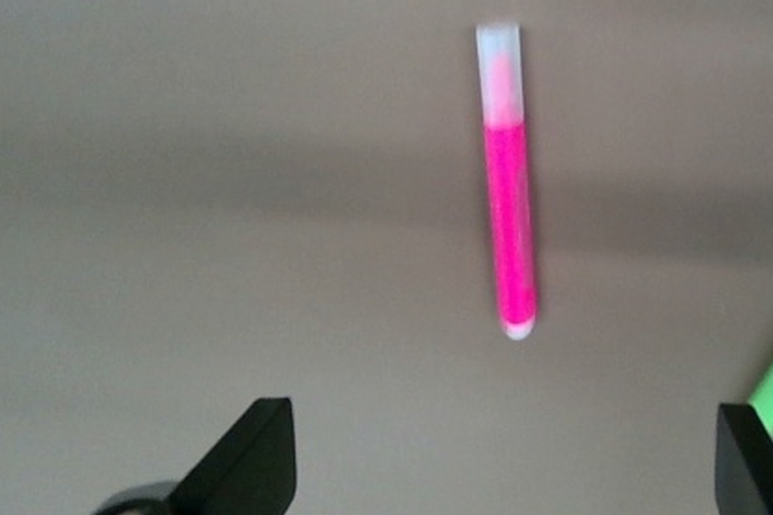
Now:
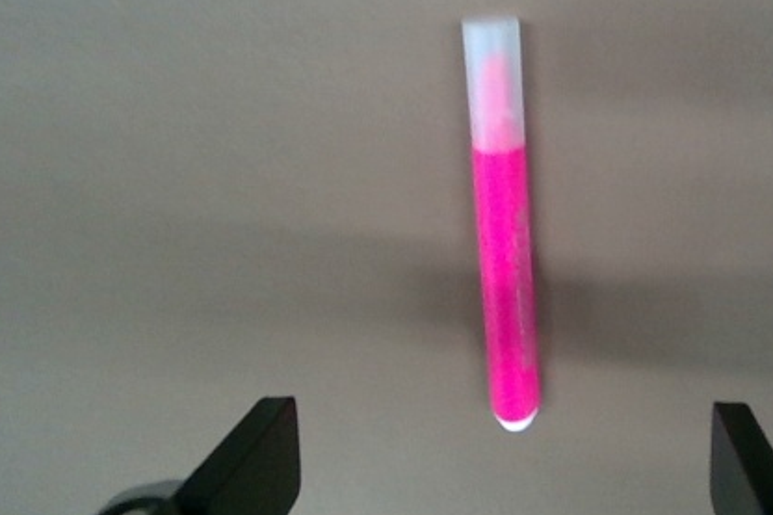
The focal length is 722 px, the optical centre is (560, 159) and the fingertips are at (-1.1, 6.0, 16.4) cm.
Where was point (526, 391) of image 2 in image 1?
[526, 308]
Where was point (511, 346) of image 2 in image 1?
[515, 276]
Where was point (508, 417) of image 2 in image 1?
[511, 330]
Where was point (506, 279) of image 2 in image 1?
[511, 227]
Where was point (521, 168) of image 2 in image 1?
[521, 136]
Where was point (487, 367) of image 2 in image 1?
[495, 291]
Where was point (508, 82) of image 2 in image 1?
[511, 75]
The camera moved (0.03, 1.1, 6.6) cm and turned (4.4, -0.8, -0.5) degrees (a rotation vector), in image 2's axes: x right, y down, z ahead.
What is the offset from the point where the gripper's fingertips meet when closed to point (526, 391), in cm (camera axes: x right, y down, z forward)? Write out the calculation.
Same point in image 1: (526, 308)
Lens distortion: small
Without the rotation = (526, 308) rotated by (-4.4, 0.8, 0.5) degrees = (534, 366)
Disparity in y = 366 − 391 = -25 px
Pixels from centre = 366 − 159 = 207 px
Depth = (focal length × move down − pixels from centre × move ahead) ÷ disparity = (722 × 1.1 − 207 × 6.6) ÷ (-25) = (794.2 − 1366.2) ÷ (-25) = -572 ÷ (-25) = 22.9 cm
Right of the camera = (x − centre x) × depth ÷ focal length = (526 − 560) × 22.9 ÷ 722 = -1.1 cm
Down from the camera = (y − centre y) × depth ÷ focal length = (391 − 159) × 22.9 ÷ 722 = 7.4 cm
Offset = (right, down, depth) − fingertips = (-1.1, 7.4, 22.9) − (-1.1, 6.0, 16.4) = (0.0, 1.4, 6.5) cm
Between the fingers? no
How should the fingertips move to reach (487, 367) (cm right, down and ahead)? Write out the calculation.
Same point in image 1: (495, 291)
Lens distortion: small
Without the rotation = (495, 291) rotated by (-4.4, 0.8, 0.5) degrees = (503, 348)
Disparity in y = 348 − 367 = -19 px
Pixels from centre = 348 − 159 = 189 px
Depth = (focal length × move down − pixels from centre × move ahead) ÷ disparity = (722 × 1.1 − 189 × 6.6) ÷ (-19) = (794.2 − 1247.4) ÷ (-19) = -453.2 ÷ (-19) = 23.9 cm
Right of the camera = (x − centre x) × depth ÷ focal length = (487 − 560) × 23.9 ÷ 722 = -2.4 cm
Down from the camera = (y − centre y) × depth ÷ focal length = (367 − 159) × 23.9 ÷ 722 = 6.9 cm
Offset = (right, down, depth) − fingertips = (-2.4, 6.9, 23.9) − (-1.1, 6.0, 16.4) = (-1.3, 0.9, 7.5) cm
Between the fingers? no
